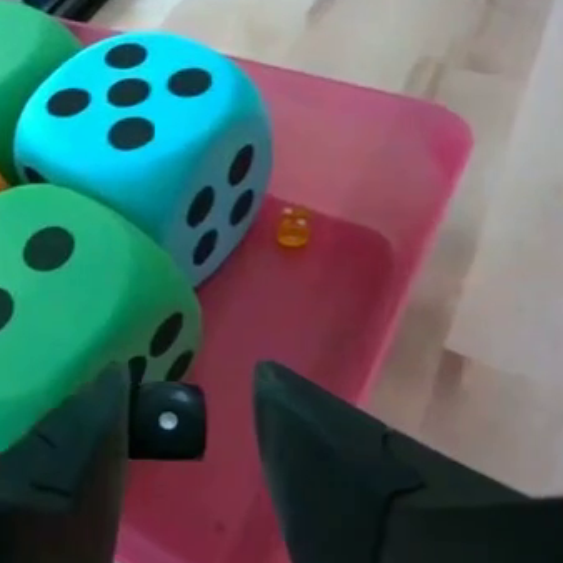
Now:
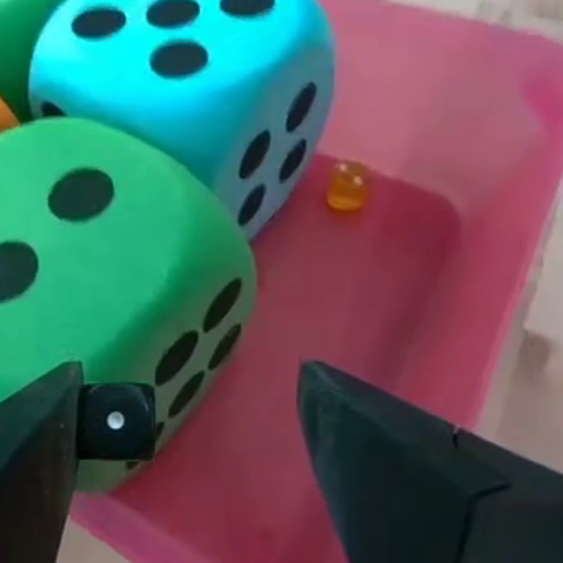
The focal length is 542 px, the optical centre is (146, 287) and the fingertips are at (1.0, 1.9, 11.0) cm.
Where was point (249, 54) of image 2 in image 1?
[188, 127]
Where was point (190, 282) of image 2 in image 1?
[133, 317]
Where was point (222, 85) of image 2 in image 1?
[166, 154]
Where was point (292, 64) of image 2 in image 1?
[225, 133]
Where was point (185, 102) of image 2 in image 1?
[136, 168]
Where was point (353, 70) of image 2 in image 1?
[292, 130]
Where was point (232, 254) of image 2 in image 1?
[173, 292]
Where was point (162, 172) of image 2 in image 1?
[113, 228]
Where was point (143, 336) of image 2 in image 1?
[95, 362]
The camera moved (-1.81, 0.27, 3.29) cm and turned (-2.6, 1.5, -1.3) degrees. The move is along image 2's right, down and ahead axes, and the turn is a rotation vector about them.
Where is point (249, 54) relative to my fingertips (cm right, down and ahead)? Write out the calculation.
Same point in image 1: (188, 127)
Lens distortion: small
With the camera's turn undone = (188, 127) rotated by (2.6, -1.5, 1.3) degrees = (178, 101)
Disparity in x = 178 - 249 = -71 px
Pixels from centre = 178 - 146 = 32 px
Depth = (focal length * move right - pixels from centre * move ahead) / disparity = (542 * (-1.81) - 32 * 3.29) / (-71) = (-981.02 - 105.28) / (-71) = -1086.3 / (-71) = 15.3 cm
Right of the camera = (x - centre x) * depth / focal length = (249 - 146) * 15.3 / 542 = 2.9 cm
Down from the camera = (y - centre y) * depth / focal length = (54 - 287) * 15.3 / 542 = -6.6 cm
From the fingertips = (right, down, depth) - fingertips = (2.9, -6.6, 15.3) - (1.0, 1.9, 11.0) = (1.9, -8.5, 4.3) cm
Would closing now pinch that exact spot? no
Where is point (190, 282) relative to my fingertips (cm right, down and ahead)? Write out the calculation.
Same point in image 1: (133, 317)
Lens distortion: small
With the camera's turn undone = (133, 317) rotated by (2.6, -1.5, 1.3) degrees = (118, 292)
Disparity in x = 118 - 190 = -72 px
Pixels from centre = 118 - 146 = -28 px
Depth = (focal length * move right - pixels from centre * move ahead) / disparity = (542 * (-1.81) - (-28) * 3.29) / (-72) = (-981.02 - (-92.12)) / (-72) = -888.9 / (-72) = 12.3 cm
Right of the camera = (x - centre x) * depth / focal length = (190 - 146) * 12.3 / 542 = 1.0 cm
Down from the camera = (y - centre y) * depth / focal length = (282 - 287) * 12.3 / 542 = -0.1 cm
From the fingertips = (right, down, depth) - fingertips = (1.0, -0.1, 12.3) - (1.0, 1.9, 11.0) = (0.0, -2.0, 1.3) cm
Would closing now pinch that exact spot? no
